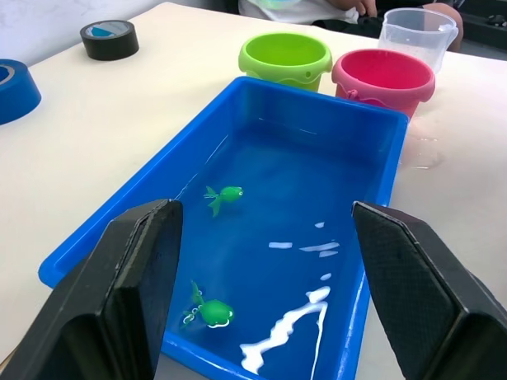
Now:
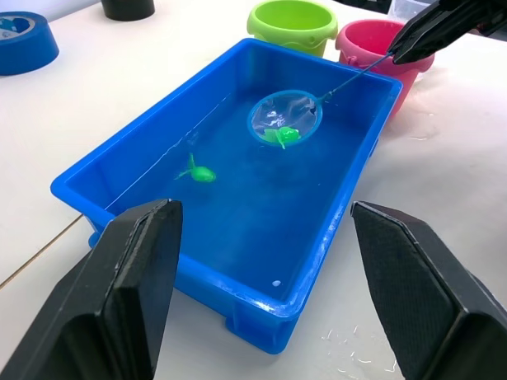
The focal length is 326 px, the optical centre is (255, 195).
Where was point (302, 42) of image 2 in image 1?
[297, 78]
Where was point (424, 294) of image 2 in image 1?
on the gripper
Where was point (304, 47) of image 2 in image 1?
[300, 82]
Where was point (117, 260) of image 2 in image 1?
on the gripper
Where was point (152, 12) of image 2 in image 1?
[137, 50]
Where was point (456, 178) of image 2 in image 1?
[470, 208]
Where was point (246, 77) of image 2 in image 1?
[243, 117]
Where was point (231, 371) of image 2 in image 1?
out of view
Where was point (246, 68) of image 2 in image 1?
[241, 107]
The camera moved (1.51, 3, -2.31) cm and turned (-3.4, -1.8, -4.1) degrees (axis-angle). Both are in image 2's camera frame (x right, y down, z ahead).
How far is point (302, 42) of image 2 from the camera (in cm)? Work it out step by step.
In image 1: (297, 78)
Lens distortion: small
With the camera's turn undone = (297, 78) rotated by (3.4, 1.8, 4.1) degrees = (318, 59)
Shift in y = 59 - 42 = 17 px
Pixels from centre = 59 - 195 = -136 px
Depth = (focal length * move down - pixels from centre * move ahead) / shift = (326 * 3 - (-136) * (-2.31)) / 17 = (978 - 314.16) / 17 = 663.84 / 17 = 39.0 cm
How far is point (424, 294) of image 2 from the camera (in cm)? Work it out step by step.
In image 1: it moves with the camera, so can't triangulate
Depth: about 6.3 cm
